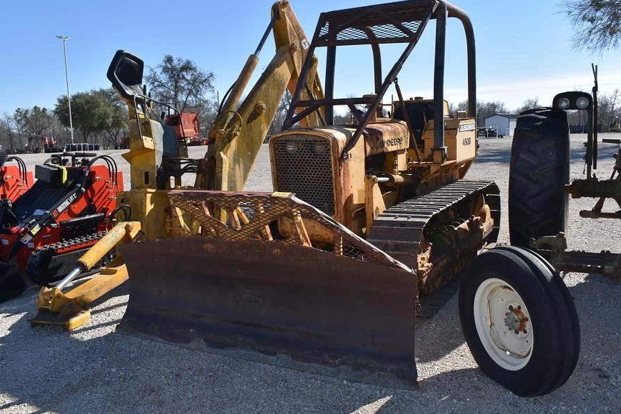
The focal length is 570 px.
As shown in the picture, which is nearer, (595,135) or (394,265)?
(394,265)

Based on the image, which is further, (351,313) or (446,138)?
(446,138)

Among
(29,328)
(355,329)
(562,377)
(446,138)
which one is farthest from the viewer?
(446,138)

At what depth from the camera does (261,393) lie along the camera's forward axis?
3.86 m

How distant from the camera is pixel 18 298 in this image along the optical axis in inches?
252

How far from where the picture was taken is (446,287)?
17.9ft

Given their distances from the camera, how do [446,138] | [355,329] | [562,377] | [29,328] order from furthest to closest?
[446,138]
[29,328]
[355,329]
[562,377]

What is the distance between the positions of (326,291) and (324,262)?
224 mm

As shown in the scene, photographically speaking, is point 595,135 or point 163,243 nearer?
point 163,243

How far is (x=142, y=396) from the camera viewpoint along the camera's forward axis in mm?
3903

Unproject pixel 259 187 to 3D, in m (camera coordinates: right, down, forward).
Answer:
(-1.40, -0.54, 15.76)

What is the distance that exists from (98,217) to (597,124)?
636 cm

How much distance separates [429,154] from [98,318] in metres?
3.74

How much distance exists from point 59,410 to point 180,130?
4.98 m

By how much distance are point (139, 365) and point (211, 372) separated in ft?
1.97

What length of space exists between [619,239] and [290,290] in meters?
5.78

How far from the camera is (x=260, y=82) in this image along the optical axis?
6409mm

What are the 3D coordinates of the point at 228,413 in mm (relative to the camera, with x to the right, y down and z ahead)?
(-517, 1303, 3623)

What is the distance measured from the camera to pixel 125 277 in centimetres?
582

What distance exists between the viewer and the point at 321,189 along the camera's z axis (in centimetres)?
500

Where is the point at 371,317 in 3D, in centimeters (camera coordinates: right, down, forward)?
(42, 75, 388)

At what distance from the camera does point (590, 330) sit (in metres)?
4.65

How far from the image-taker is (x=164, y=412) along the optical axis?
3674 millimetres
